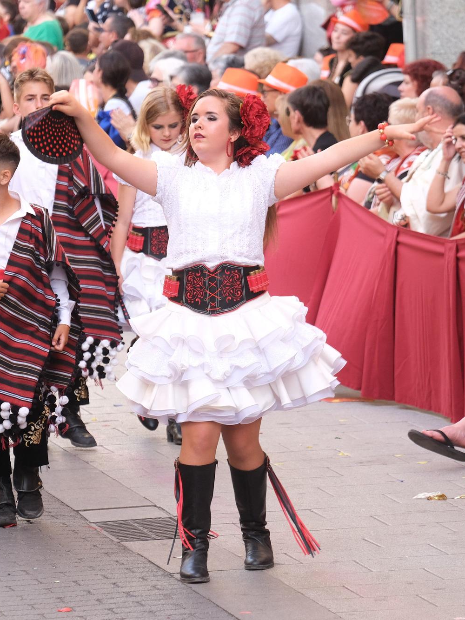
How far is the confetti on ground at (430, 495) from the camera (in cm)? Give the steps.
Opposite edges: (413, 497), (447, 497)
Actual size ≈ 16.7 cm
Size in pixels = 447 - 413 = 34 px
Focal length ≈ 2720 px
Distance from the camera = focal length · actual size / size in pixels = 2720 · 16.7 / 34 = 1336.0 cm
